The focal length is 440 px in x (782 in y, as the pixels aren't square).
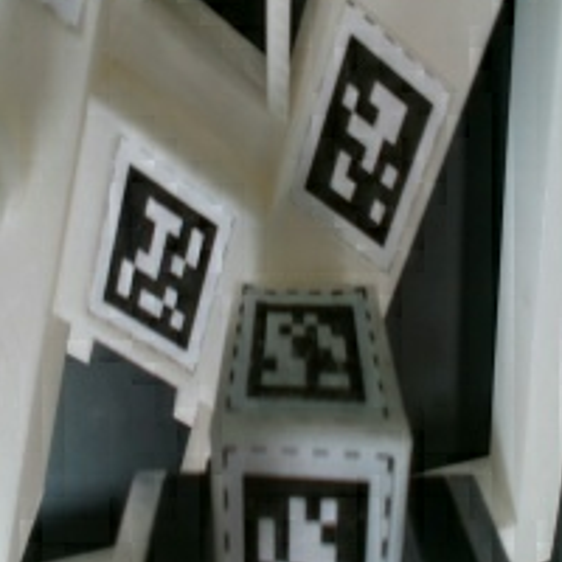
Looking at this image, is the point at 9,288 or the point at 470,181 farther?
the point at 470,181

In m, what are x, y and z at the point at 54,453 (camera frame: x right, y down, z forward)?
(-0.120, 0.052, 0.235)

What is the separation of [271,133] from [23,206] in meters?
0.055

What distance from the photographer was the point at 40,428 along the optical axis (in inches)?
4.59

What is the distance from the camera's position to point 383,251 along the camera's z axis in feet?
0.340

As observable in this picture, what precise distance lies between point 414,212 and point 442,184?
114 millimetres

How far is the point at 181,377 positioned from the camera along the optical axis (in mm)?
112

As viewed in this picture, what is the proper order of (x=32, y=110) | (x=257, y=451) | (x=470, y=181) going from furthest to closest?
1. (x=470, y=181)
2. (x=32, y=110)
3. (x=257, y=451)

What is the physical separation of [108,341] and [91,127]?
0.030 metres

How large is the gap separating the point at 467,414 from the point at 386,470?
194 mm

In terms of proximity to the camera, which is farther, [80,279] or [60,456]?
[60,456]

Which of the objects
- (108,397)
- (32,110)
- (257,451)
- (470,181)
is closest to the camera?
(257,451)

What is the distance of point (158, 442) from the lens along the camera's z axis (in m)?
0.236

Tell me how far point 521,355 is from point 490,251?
3.0 cm

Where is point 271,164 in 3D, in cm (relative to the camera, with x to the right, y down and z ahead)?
(-0.2, -1.6, 10.5)

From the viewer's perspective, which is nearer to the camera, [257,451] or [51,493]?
[257,451]

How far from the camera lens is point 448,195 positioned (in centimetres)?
20.7

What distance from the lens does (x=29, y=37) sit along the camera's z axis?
0.293 feet

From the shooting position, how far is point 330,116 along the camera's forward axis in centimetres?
9.6

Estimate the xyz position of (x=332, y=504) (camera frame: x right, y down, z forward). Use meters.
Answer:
(0.008, 0.019, 0.068)

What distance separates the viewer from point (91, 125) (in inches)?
3.72

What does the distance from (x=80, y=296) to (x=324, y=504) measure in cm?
6.7

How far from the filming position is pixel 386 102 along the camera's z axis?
95 mm
